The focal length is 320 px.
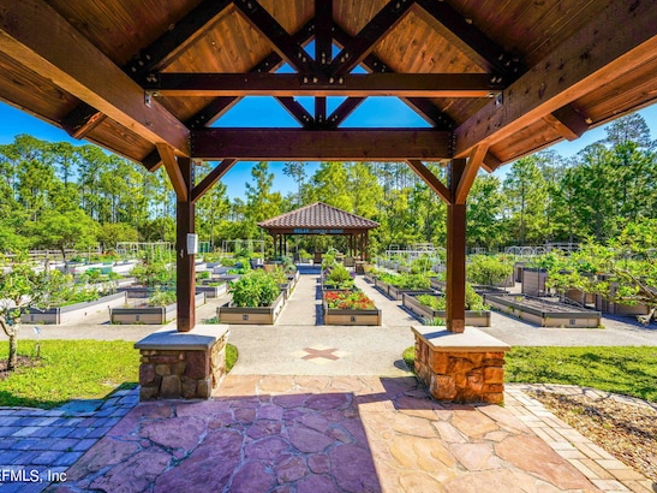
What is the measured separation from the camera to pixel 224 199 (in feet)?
102

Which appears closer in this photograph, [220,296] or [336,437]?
[336,437]

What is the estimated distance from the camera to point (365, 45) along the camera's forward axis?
2.89m

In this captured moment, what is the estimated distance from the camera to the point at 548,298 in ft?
36.2

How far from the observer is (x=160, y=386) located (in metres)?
3.88

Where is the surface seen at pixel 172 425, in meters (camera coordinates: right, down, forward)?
(-1.65, 1.87, 3.38)

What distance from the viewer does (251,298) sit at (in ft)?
27.2

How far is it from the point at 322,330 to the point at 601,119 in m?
6.02

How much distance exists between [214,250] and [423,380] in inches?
1173

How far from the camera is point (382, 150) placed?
4299 millimetres

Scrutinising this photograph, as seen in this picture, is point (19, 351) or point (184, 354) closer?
point (184, 354)

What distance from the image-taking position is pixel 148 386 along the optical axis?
3853mm

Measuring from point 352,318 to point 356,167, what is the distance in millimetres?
25166

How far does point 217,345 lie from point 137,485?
183 cm

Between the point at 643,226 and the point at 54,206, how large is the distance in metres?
36.2

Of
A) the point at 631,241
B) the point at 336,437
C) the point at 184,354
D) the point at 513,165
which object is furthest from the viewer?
the point at 513,165

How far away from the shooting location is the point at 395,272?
19308mm

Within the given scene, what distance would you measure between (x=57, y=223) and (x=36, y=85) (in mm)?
26867

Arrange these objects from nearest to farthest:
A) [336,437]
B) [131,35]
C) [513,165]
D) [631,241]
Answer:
[131,35] → [336,437] → [631,241] → [513,165]

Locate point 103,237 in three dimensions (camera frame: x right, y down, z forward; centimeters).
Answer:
(-2217, -90, 3110)

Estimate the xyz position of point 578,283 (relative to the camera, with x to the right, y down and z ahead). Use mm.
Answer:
(4298, 628, 5749)

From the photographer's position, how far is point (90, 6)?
88.9 inches

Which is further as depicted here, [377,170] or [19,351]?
[377,170]
